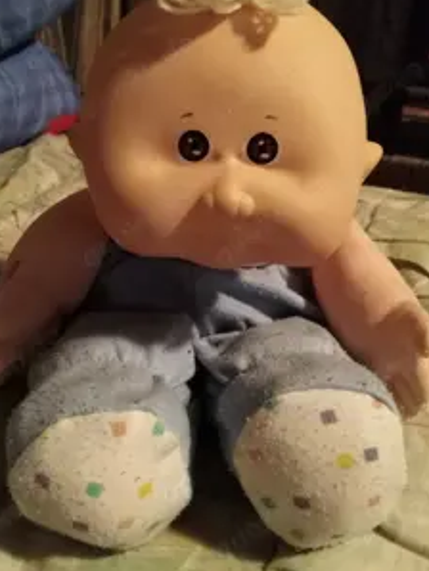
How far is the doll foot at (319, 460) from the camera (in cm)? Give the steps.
Endpoints: (232, 467), (407, 467)
Actual size ≈ 8.0 cm
Apparent size = 407 − 232 = 175 px
Focal length ≈ 580 px
Depth = focal length × actual size / apparent size = 580 × 8.0 / 175 = 26.5 cm
